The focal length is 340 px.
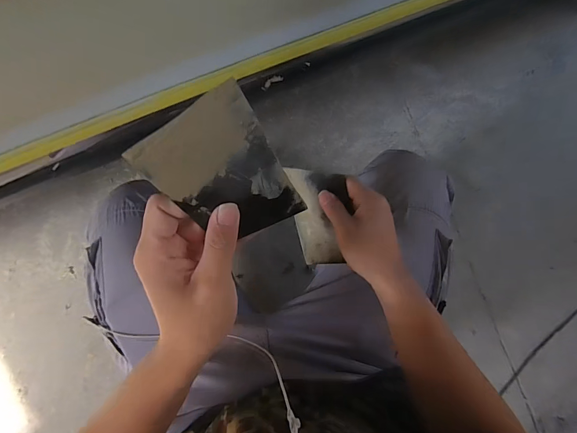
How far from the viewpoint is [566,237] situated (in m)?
0.85

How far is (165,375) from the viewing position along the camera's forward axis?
0.25m

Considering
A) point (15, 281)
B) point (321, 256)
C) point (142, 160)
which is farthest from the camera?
point (15, 281)

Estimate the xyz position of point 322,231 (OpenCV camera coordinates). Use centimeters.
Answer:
(4.3, 1.9, 42.5)

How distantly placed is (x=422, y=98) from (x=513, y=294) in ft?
1.77

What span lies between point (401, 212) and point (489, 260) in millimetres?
500

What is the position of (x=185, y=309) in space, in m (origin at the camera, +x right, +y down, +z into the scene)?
(-0.071, 0.065, 0.233)

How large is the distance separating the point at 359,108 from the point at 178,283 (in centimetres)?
72.8

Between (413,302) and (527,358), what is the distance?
0.74m

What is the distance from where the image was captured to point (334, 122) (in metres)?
0.83

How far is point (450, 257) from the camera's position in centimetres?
48.0

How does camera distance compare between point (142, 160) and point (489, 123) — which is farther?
point (489, 123)

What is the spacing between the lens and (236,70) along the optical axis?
0.35 meters

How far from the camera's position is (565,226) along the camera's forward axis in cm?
84.0

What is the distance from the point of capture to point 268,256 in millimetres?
797

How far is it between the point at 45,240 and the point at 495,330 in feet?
3.59

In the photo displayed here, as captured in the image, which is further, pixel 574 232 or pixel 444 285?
pixel 574 232

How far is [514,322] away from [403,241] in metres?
0.59

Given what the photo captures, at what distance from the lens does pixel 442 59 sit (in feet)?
2.69

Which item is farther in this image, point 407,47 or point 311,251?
point 407,47

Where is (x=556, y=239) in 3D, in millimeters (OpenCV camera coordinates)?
(675, 58, 840)

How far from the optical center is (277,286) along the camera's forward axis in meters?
0.80

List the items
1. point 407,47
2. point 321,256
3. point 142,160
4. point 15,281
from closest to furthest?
point 142,160, point 321,256, point 15,281, point 407,47
